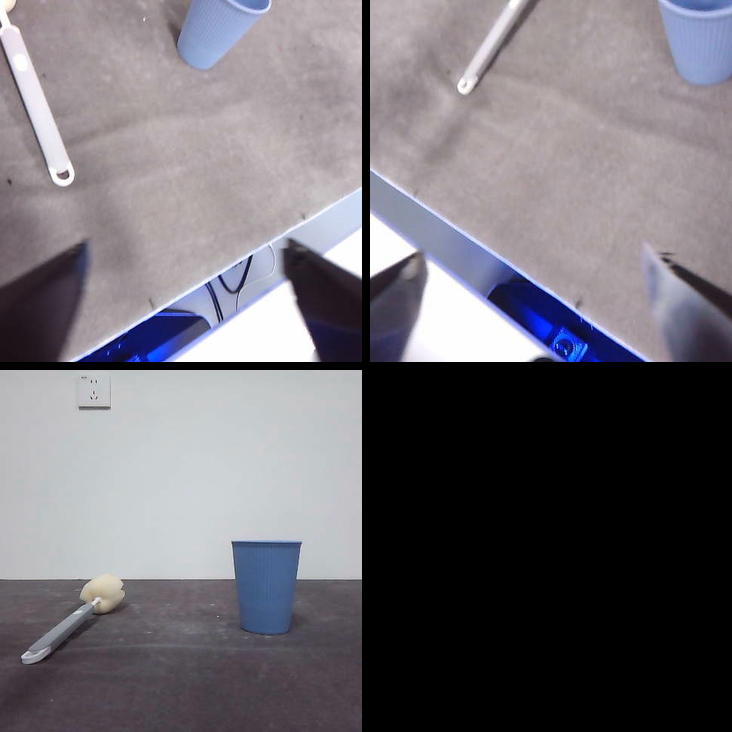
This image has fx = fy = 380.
What depth would a depth sensor at the camera report for the cup located at 712,30 (centimetres)? Number only. 25.9
Camera-to-pixel 695,264 range (centimetres)? Number only. 30.6
Of pixel 606,281 and pixel 410,193, which has the smaller depth? pixel 606,281
Measure how far pixel 635,7 and pixel 606,281 are from each other. (Unit: centimetres) Number only. 28.5
What distance is pixel 635,7 from the camera at (centimetres)? Number only. 40.8
Pixel 695,264 and the cup located at 712,30: distance (centimetres)? Number only. 17.4
